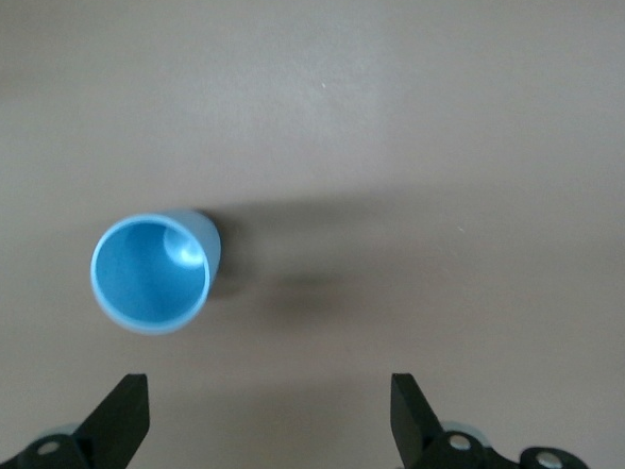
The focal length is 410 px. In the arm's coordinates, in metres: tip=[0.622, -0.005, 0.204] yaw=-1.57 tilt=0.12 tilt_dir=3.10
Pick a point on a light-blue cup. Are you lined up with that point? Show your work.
Light-blue cup: at (155, 260)
Where the gripper would land: (286, 244)
Gap right in the picture ≈ -0.114 m
Gap up in the picture ≈ -0.006 m
Picture right, in the arm's axes = (cos(yaw), sin(yaw)) = (cos(-1.57), sin(-1.57)) = (0.001, -1.000)
Picture up, in the arm's axes = (-sin(yaw), cos(yaw)) = (1.000, 0.001)
Move = gap right · picture right + gap up · picture up = -0.114 · (0.001, -1.000) + (-0.006) · (1.000, 0.001) = (-0.006, 0.114) m
New position = tip + move = (0.622, -0.005) + (-0.006, 0.114) = (0.616, 0.109) m
Distance to move = √((-0.006)² + 0.114²) = 0.114 m
Lined up (within 0.02 m)? 0.114 ≥ 0.02, so no
